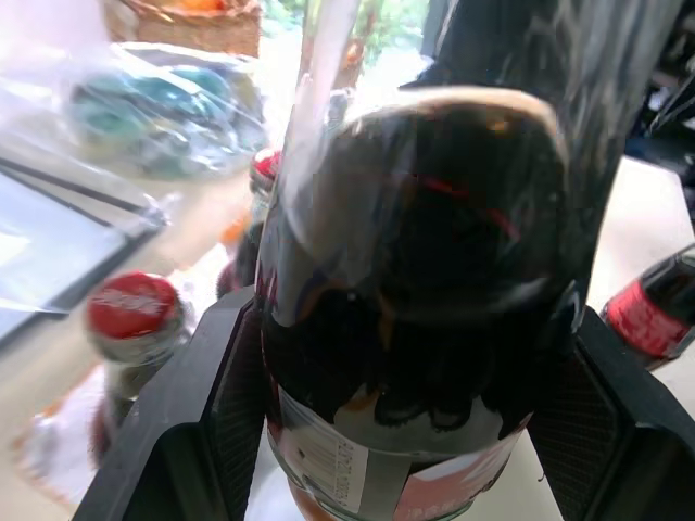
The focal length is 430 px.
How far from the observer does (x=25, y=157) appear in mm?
416

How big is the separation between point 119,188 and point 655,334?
44.8 cm

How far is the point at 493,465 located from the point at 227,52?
610 mm

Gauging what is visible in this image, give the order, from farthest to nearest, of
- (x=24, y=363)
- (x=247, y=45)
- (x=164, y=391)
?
(x=247, y=45) > (x=24, y=363) > (x=164, y=391)

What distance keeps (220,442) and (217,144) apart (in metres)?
0.42

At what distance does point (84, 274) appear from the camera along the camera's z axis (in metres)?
0.33

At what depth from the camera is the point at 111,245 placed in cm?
36.1

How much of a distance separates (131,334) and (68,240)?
0.959 feet

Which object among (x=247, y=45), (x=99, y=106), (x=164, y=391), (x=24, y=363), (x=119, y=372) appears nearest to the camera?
(x=164, y=391)

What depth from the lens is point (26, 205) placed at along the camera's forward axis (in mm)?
377

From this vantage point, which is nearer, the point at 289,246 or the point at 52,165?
the point at 289,246

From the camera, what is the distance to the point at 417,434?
6.2cm

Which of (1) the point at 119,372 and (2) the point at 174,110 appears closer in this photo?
(1) the point at 119,372

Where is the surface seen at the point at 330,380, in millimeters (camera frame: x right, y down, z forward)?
(-2, 18, 63)

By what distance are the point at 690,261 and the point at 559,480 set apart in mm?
263

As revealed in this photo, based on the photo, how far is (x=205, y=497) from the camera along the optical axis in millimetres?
63

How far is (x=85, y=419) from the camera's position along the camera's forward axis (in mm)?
183

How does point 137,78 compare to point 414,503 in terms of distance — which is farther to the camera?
point 137,78

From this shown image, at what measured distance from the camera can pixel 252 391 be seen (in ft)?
0.25

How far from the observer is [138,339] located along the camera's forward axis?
12.5 cm

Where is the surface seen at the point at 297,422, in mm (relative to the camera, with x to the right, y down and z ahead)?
(-8, 26, 70)

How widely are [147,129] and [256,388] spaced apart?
406 mm

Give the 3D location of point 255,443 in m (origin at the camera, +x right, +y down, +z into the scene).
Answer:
(-0.017, 0.034, 0.080)
